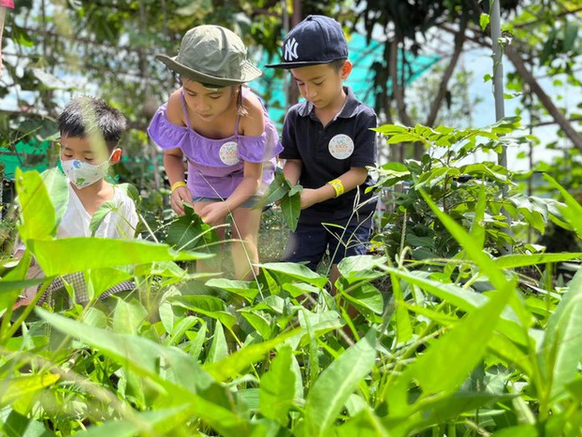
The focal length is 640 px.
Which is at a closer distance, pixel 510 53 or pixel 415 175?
pixel 415 175

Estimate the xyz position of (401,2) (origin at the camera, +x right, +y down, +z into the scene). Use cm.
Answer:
(86, -167, 492)

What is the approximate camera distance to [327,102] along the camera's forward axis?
193cm

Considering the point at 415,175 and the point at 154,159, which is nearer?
the point at 415,175

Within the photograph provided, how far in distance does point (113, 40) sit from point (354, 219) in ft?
12.0

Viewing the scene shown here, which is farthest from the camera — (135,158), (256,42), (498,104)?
(256,42)

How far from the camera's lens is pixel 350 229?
79.7 inches

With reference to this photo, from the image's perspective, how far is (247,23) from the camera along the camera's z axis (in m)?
4.83

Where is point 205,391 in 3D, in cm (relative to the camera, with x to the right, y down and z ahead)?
(-4, 8, 30)

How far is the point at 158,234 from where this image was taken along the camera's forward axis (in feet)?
6.20

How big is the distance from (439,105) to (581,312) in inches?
191

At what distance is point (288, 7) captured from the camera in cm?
611

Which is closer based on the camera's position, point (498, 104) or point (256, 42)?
point (498, 104)

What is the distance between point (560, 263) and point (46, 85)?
282 centimetres

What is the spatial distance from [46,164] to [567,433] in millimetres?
3341

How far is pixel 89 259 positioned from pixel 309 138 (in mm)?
1718

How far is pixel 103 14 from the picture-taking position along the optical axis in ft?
17.2

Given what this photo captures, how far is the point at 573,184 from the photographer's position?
6.09 meters

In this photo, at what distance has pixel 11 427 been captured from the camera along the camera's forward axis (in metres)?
0.35

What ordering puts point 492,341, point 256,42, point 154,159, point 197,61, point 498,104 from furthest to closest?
point 256,42 > point 154,159 > point 197,61 > point 498,104 > point 492,341

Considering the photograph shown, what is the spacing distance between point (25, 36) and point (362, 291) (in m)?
3.72

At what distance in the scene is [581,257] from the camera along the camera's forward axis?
585 millimetres

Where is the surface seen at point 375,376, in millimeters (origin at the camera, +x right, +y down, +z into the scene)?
(57, 107, 428)
